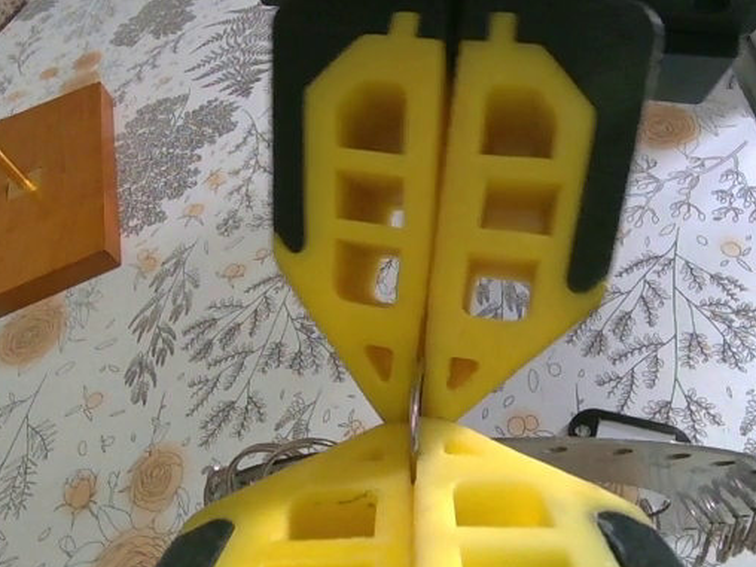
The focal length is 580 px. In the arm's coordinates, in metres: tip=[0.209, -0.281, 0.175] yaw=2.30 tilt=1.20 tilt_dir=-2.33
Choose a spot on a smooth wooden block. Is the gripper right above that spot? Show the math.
Smooth wooden block: pixel (14, 249)
Where the gripper would land: (415, 451)
Offset right in the image ≈ -0.291 m
Offset up in the image ≈ 0.210 m
Image right, in the arm's axes = (cos(yaw), sin(yaw)) = (cos(2.30), sin(2.30)) = (-0.666, 0.746)
Image up, in the arm's axes = (-sin(yaw), cos(yaw)) = (-0.746, -0.666)
Move = offset right × image right + offset up × image up = -0.291 × (-0.666, 0.746) + 0.210 × (-0.746, -0.666) = (0.037, -0.357) m
Target = tip + move = (0.209, -0.281) + (0.037, -0.357) = (0.246, -0.638) m
Length of the move = √(0.037² + (-0.357)²) = 0.359 m
Lined up (within 0.02 m)? 0.359 ≥ 0.02, so no
